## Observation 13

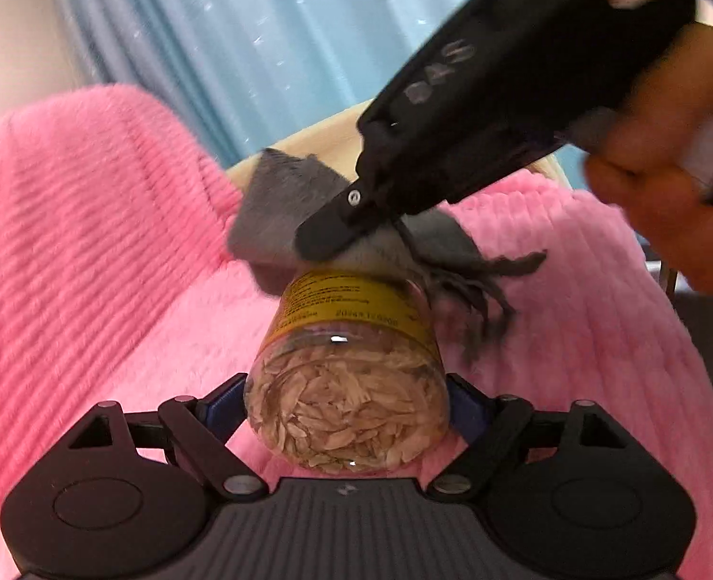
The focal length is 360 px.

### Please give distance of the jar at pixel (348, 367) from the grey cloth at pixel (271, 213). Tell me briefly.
It comes to 93 mm.

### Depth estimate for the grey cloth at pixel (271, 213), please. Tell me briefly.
Maybe 175 mm.

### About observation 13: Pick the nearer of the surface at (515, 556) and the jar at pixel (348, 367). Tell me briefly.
The surface at (515, 556) is closer.

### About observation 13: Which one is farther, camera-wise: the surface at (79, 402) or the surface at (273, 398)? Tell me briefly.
I'd go with the surface at (79, 402).

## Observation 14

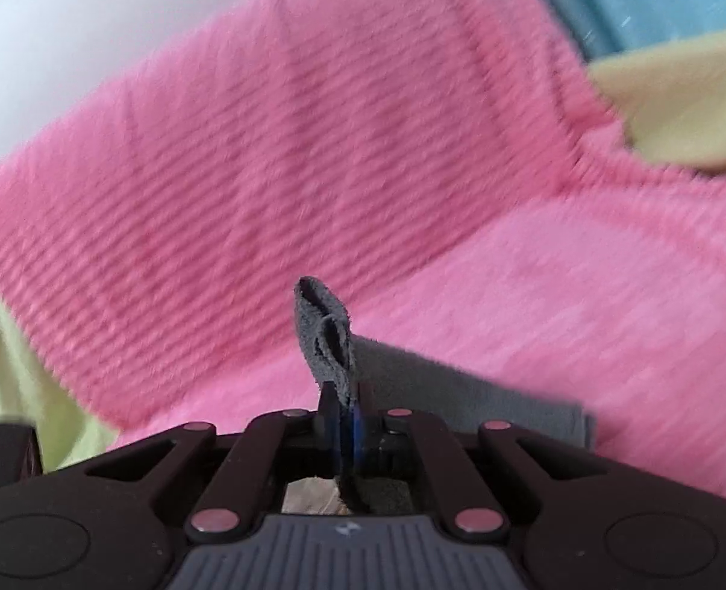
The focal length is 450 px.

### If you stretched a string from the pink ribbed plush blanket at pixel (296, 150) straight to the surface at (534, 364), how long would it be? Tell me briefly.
Best guess: 361 mm.

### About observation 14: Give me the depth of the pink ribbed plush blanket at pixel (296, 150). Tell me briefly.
That's 497 mm.

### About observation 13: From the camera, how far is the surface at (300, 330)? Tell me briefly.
That's 121 mm.

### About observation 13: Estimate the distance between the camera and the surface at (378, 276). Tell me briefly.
Maybe 158 mm.

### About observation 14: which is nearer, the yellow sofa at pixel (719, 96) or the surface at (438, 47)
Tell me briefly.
I'd say the yellow sofa at pixel (719, 96).

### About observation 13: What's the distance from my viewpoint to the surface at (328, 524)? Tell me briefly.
About 52 mm.

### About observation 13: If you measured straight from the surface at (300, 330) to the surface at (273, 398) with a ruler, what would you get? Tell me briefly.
Estimated: 26 mm.

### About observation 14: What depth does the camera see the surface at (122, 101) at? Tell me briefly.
Looks like 477 mm.

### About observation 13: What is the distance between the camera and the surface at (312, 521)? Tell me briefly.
About 53 mm.

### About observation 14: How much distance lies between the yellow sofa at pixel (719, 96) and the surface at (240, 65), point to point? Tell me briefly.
Looks like 524 mm.

